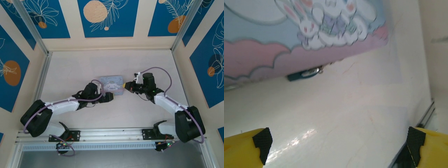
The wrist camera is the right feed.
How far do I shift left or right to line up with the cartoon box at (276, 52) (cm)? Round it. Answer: left: 3 centimetres
